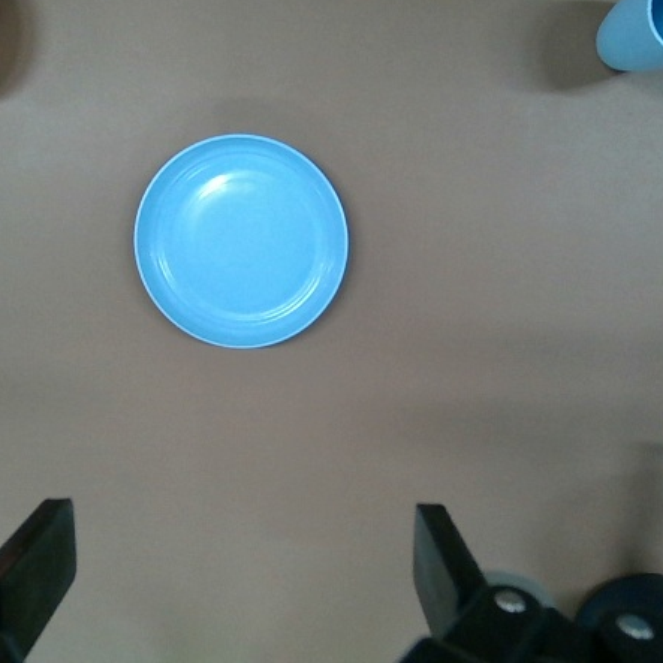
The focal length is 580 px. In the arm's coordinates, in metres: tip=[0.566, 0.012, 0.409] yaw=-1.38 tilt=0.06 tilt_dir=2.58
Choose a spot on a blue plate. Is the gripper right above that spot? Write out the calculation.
Blue plate: pixel (240, 228)
Where the gripper would land: (290, 301)
Gap right in the picture: about -0.047 m
Gap up in the picture: about 0.071 m
Picture right, in the arm's axes = (cos(yaw), sin(yaw)) = (cos(-1.38), sin(-1.38)) = (0.190, -0.982)
Picture up, in the arm's axes = (-sin(yaw), cos(yaw)) = (0.982, 0.190)
Move = gap right * picture right + gap up * picture up = -0.047 * (0.190, -0.982) + 0.071 * (0.982, 0.190) = (0.061, 0.060) m
New position = tip + move = (0.566, 0.012) + (0.061, 0.060) = (0.627, 0.072) m
Length of the move = sqrt(0.061^2 + 0.060^2) = 0.086 m
Lined up (within 0.02 m)? 0.086 >= 0.02, so no
